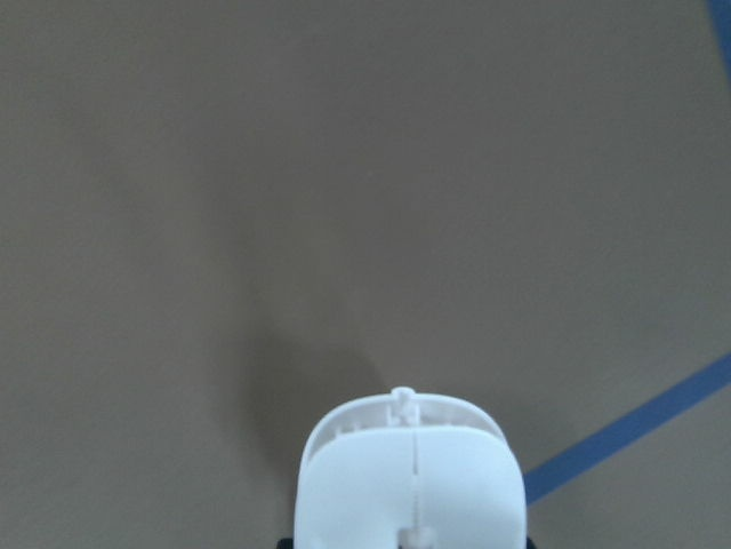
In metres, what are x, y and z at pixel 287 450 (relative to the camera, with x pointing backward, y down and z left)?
(-0.168, 0.055, 0.025)

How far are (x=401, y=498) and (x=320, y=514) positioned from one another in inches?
0.79

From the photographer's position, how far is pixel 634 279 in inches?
6.92

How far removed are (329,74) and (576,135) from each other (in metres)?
0.080

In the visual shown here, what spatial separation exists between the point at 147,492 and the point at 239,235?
85mm

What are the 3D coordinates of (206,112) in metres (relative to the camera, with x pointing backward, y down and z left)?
(-0.153, -0.047, 0.046)

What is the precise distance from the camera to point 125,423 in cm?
16.1

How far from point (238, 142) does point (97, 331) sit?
69 mm

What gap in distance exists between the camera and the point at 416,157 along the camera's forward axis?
0.163 m

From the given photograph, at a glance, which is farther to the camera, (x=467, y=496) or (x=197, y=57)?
(x=197, y=57)

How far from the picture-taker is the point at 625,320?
177 mm

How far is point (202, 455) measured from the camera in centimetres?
16.5

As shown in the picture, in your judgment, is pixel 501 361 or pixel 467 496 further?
pixel 501 361

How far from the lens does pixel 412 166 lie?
6.42 inches

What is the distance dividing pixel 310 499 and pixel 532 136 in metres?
0.124

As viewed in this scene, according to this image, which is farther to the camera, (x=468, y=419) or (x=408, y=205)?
(x=408, y=205)

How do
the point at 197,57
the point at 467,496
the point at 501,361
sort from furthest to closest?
1. the point at 501,361
2. the point at 197,57
3. the point at 467,496

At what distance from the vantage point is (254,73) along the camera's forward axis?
154 millimetres

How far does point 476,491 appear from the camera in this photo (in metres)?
0.125

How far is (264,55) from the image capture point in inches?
6.07

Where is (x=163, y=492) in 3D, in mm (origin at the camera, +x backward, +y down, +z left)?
(-165, 67, 63)

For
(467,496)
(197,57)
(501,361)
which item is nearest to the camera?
(467,496)

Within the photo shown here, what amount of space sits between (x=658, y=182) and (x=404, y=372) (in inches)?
4.09
